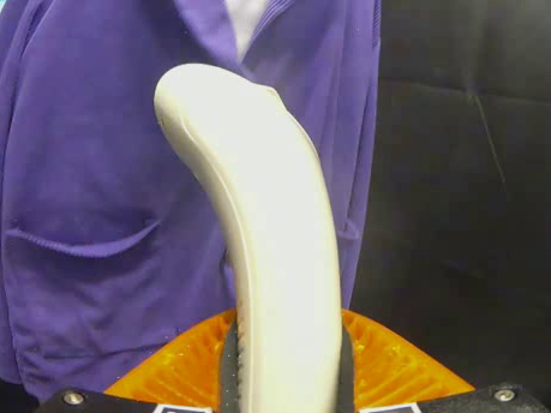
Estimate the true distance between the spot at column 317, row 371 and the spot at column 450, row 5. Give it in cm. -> ~90.7 cm.
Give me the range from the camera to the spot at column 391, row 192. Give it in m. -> ~0.891 m.
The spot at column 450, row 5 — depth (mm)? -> ~708 mm.
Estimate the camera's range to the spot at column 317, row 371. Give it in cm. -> ~10.6 cm.
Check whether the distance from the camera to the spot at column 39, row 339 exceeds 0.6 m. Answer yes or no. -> No.
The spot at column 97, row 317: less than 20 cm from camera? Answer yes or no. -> No.
